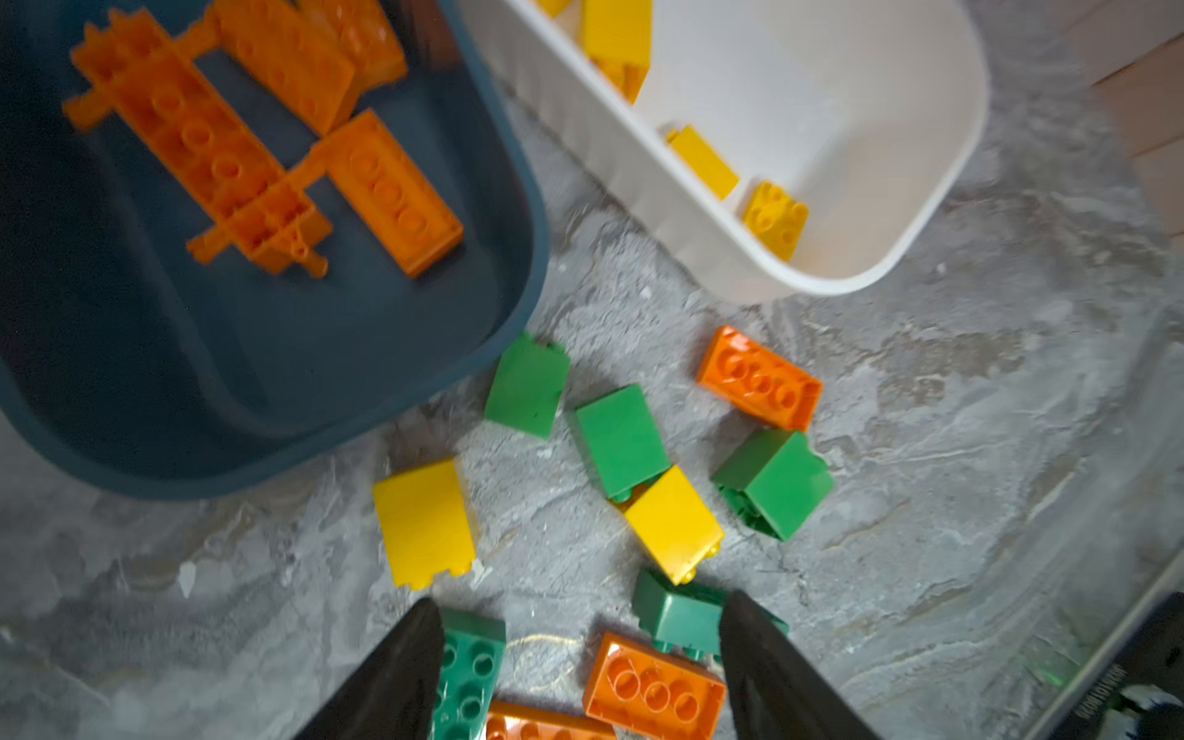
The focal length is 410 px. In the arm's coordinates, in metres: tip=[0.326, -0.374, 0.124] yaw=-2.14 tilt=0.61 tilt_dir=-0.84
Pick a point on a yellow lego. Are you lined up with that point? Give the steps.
Yellow lego: pixel (417, 497)
Spot straight below the gripper: (533, 522)
Error right in the image ≈ -0.049 m
Error up in the image ≈ 0.016 m
Image right, in the arm's axes = (cos(yaw), sin(yaw)) = (cos(-2.14), sin(-2.14)) = (-0.539, -0.842)
Image up, in the arm's axes = (-sin(yaw), cos(yaw)) = (0.842, -0.539)
Move = error right × image right + error up × image up = -0.049 × (-0.539, -0.842) + 0.016 × (0.842, -0.539) = (0.040, 0.033) m
Target = tip + move = (0.326, -0.374) + (0.040, 0.033) = (0.366, -0.341) m
Length of the move = √(0.040² + 0.033²) = 0.052 m
Lined up (within 0.02 m)? 0.052 ≥ 0.02, so no
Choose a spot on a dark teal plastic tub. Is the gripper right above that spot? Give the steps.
Dark teal plastic tub: pixel (182, 376)
Spot straight below the gripper: (533, 522)
Error right in the image ≈ -0.144 m
Error up in the image ≈ 0.062 m
Image right, in the arm's axes = (cos(yaw), sin(yaw)) = (cos(-2.14), sin(-2.14)) = (-0.539, -0.842)
Image up, in the arm's axes = (-sin(yaw), cos(yaw)) = (0.842, -0.539)
Move = error right × image right + error up × image up = -0.144 × (-0.539, -0.842) + 0.062 × (0.842, -0.539) = (0.130, 0.088) m
Target = tip + move = (0.326, -0.374) + (0.130, 0.088) = (0.456, -0.286) m
Length of the move = √(0.130² + 0.088²) = 0.157 m
Lined up (within 0.02 m)? 0.157 ≥ 0.02, so no
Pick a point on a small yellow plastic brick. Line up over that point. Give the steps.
Small yellow plastic brick: pixel (700, 158)
Spot straight below the gripper: (533, 522)
Error right in the image ≈ 0.082 m
Error up in the image ≈ 0.171 m
Image right, in the arm's axes = (cos(yaw), sin(yaw)) = (cos(-2.14), sin(-2.14)) = (-0.539, -0.842)
Image up, in the arm's axes = (-sin(yaw), cos(yaw)) = (0.842, -0.539)
Move = error right × image right + error up × image up = 0.082 × (-0.539, -0.842) + 0.171 × (0.842, -0.539) = (0.100, -0.161) m
Target = tip + move = (0.326, -0.374) + (0.100, -0.161) = (0.426, -0.535) m
Length of the move = √(0.100² + (-0.161)²) = 0.190 m
Lined up to begin with (within 0.02 m)? 0.190 ≥ 0.02, so no
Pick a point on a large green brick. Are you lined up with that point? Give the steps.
Large green brick: pixel (774, 481)
Spot straight below the gripper: (533, 522)
Error right in the image ≈ 0.110 m
Error up in the image ≈ 0.018 m
Image right, in the arm's axes = (cos(yaw), sin(yaw)) = (cos(-2.14), sin(-2.14)) = (-0.539, -0.842)
Image up, in the arm's axes = (-sin(yaw), cos(yaw)) = (0.842, -0.539)
Move = error right × image right + error up × image up = 0.110 × (-0.539, -0.842) + 0.018 × (0.842, -0.539) = (-0.044, -0.102) m
Target = tip + move = (0.326, -0.374) + (-0.044, -0.102) = (0.282, -0.476) m
Length of the move = √((-0.044)² + (-0.102)²) = 0.111 m
Lined up (within 0.02 m)? 0.111 ≥ 0.02, so no
